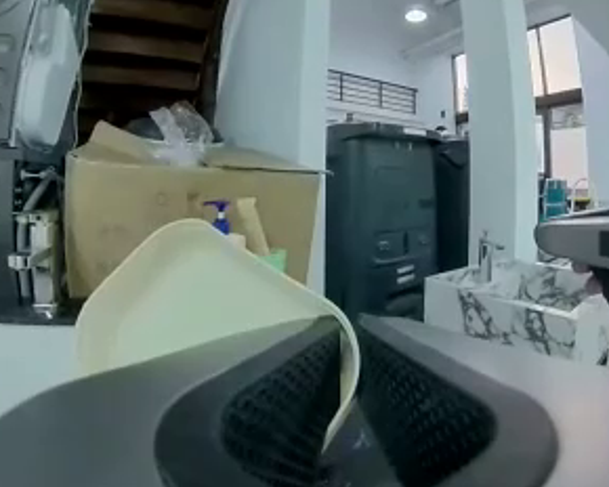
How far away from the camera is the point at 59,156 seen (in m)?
0.930

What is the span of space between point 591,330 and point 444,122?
6.382 metres

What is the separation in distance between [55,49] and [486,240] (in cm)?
154.8

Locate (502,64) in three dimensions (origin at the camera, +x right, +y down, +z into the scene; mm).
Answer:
(849, -731, 1039)

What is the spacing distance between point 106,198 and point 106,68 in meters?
2.077

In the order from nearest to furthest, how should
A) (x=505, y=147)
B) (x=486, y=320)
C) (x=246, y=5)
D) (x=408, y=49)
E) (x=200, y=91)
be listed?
(x=486, y=320), (x=505, y=147), (x=246, y=5), (x=200, y=91), (x=408, y=49)

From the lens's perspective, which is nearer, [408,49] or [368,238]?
[368,238]

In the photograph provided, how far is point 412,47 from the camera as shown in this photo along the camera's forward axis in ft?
18.488

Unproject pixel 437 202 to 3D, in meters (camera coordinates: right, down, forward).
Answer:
(0.695, -0.195, 1.563)

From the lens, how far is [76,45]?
3.009 feet

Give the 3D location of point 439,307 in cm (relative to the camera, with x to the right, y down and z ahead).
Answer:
(39.4, 20.3, 91.1)

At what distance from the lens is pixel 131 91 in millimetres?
2195

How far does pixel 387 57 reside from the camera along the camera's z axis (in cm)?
545.3

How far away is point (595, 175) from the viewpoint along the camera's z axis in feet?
13.673

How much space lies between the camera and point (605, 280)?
0.200 m

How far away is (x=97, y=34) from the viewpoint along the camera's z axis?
1.650 metres

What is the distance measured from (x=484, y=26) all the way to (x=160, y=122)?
140.8 cm

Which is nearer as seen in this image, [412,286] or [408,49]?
[412,286]

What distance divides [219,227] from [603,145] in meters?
6.425

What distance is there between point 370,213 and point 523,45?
107.0 centimetres

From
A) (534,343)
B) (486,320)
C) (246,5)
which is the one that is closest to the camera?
(534,343)

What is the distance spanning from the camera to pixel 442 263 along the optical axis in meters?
1.542

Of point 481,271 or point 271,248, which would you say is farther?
point 481,271
